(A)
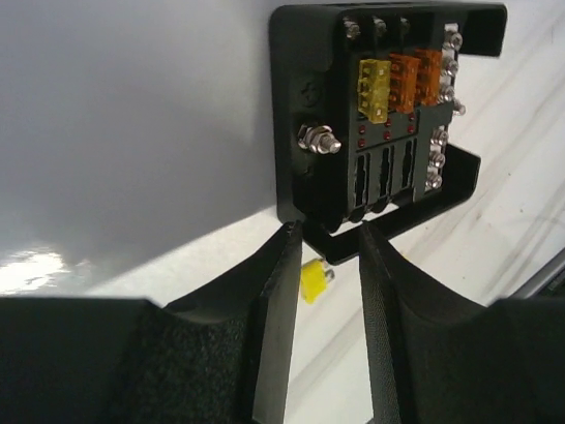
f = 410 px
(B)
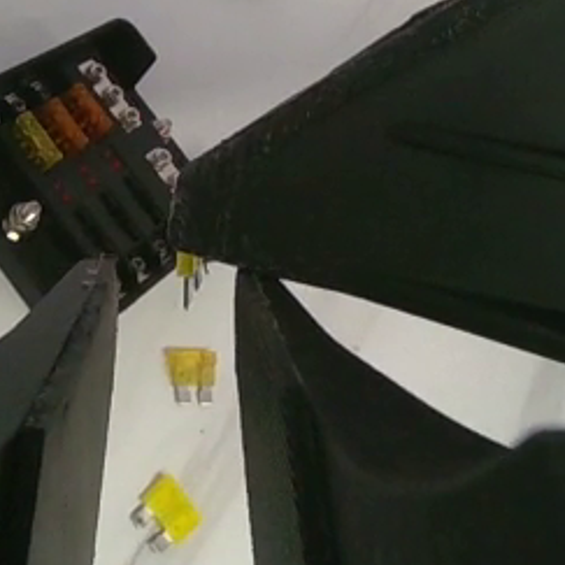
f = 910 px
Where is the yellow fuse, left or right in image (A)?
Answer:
right
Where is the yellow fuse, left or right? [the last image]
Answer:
left
